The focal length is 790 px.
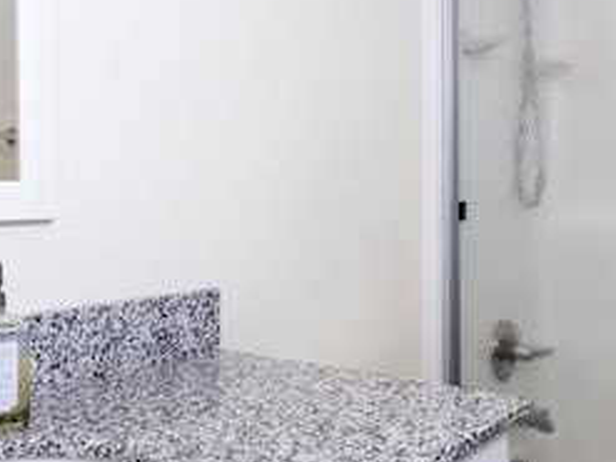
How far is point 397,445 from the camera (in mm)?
735

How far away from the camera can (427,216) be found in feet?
6.04

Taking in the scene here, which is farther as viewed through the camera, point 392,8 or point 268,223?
point 392,8

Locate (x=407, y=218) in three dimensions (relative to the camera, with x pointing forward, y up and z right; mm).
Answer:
(1775, 30, 225)

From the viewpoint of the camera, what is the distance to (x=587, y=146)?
5.94ft

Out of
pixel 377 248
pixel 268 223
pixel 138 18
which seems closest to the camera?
pixel 138 18

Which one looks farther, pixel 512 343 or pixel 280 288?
pixel 512 343

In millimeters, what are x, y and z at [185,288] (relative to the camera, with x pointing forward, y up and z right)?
(1169, -83, -179)

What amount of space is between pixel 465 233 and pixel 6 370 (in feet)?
4.19

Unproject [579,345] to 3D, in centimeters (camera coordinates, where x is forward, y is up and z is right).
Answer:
(185, -27, 64)

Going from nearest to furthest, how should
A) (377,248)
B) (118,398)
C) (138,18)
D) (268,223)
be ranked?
(118,398)
(138,18)
(268,223)
(377,248)

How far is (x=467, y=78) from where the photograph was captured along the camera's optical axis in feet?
6.14

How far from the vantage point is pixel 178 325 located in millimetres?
1108

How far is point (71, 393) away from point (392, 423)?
1.26ft

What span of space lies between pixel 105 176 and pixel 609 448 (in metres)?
1.34

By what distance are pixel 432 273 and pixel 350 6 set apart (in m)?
0.65

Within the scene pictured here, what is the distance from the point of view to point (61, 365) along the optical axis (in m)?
0.95

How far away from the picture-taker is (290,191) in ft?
4.57

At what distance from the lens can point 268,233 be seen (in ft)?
4.39

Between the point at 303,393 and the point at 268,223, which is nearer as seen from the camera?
the point at 303,393

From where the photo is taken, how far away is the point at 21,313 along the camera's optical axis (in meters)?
0.94

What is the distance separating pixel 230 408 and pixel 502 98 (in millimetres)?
1269

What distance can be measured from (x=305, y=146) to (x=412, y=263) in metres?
0.50
